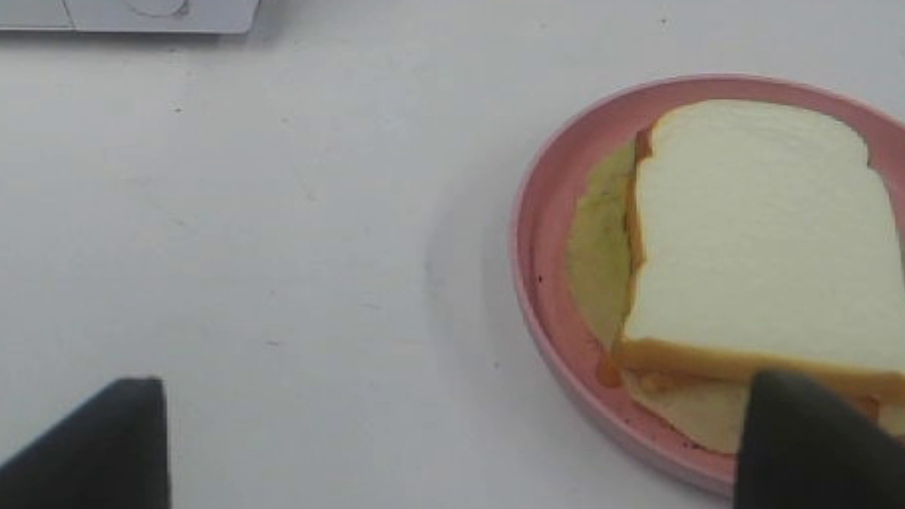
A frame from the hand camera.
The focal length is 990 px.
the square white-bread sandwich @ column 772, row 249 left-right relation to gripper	right
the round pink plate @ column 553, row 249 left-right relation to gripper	right
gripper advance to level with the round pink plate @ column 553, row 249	28.8 cm
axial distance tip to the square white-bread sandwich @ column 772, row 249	24.3 cm
